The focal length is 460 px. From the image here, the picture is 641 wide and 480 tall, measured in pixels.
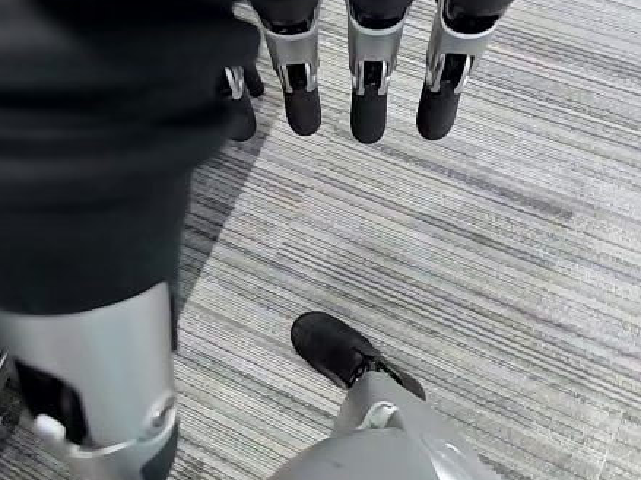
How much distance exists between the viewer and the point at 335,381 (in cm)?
52.6

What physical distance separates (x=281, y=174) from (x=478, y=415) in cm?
38.6

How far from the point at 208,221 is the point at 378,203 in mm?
227

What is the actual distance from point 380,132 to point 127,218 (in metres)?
0.15

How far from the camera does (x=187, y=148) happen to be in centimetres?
6.8

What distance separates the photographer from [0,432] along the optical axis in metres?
0.59

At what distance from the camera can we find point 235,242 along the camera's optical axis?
60.8 cm

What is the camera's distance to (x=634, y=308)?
0.52m

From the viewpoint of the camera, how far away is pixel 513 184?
22.48 inches

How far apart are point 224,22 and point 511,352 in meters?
0.54

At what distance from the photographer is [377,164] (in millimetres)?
605

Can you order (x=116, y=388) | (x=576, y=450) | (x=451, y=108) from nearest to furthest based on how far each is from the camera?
(x=116, y=388) → (x=451, y=108) → (x=576, y=450)

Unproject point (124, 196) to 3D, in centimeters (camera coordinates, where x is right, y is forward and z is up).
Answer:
(-2.5, 6.2, 0.6)

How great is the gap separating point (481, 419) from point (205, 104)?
0.54m

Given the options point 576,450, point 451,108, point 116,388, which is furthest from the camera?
point 576,450

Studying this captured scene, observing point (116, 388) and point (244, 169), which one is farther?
point (244, 169)

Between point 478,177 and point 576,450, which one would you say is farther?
point 478,177

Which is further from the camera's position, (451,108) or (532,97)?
(532,97)

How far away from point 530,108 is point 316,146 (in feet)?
0.92

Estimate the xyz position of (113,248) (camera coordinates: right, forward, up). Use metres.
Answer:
(-0.028, 0.063, -0.001)

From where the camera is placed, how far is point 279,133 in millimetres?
638

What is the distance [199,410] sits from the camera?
56.2cm

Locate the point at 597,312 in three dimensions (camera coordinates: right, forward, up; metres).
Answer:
(0.321, 0.521, -0.085)
